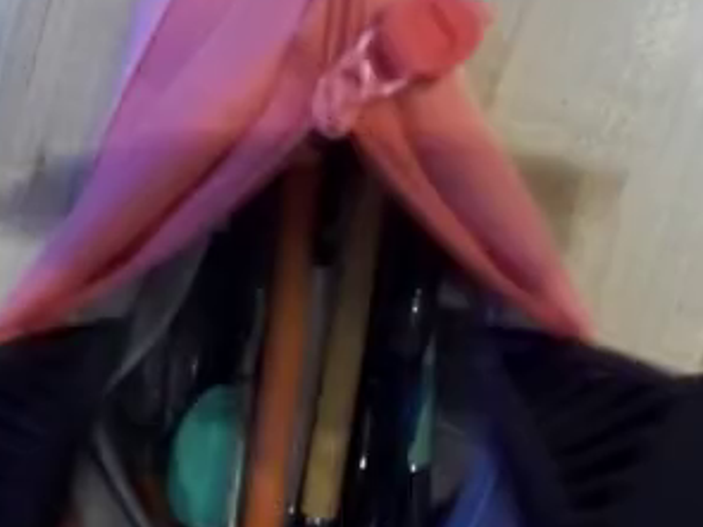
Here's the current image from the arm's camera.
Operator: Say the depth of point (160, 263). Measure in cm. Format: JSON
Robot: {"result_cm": 20.2}
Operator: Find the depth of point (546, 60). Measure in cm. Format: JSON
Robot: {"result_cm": 25.8}
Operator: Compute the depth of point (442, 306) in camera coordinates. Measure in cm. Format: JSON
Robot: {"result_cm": 22.1}
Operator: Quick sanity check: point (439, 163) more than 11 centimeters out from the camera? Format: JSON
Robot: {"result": true}
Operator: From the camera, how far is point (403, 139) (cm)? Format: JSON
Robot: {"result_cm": 18.7}
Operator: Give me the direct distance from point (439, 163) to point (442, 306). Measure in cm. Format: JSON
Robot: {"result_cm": 4.5}
